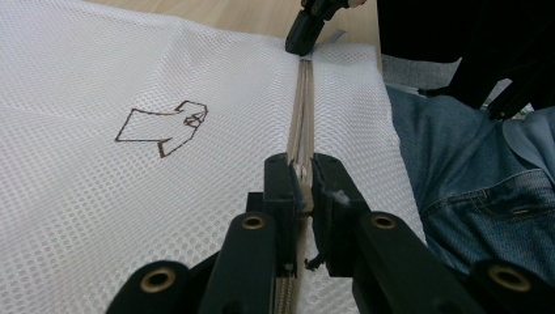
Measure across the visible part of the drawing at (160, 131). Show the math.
Actual span: about 6.1 cm
Endpoints: (115, 138), (199, 125)
Span in the image = sqrt((199 - 115)^2 + (138 - 125)^2) = 85 px
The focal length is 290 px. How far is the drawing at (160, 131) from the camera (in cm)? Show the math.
Depth = focal length * actual span / span in the image = 290 * 6.1 / 85 = 20.8 cm
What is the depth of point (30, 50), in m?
0.247
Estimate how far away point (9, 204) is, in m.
0.167
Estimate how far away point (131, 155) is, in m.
0.200
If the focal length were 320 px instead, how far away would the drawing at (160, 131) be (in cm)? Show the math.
Depth = focal length * actual span / span in the image = 320 * 6.1 / 85 = 23.0 cm
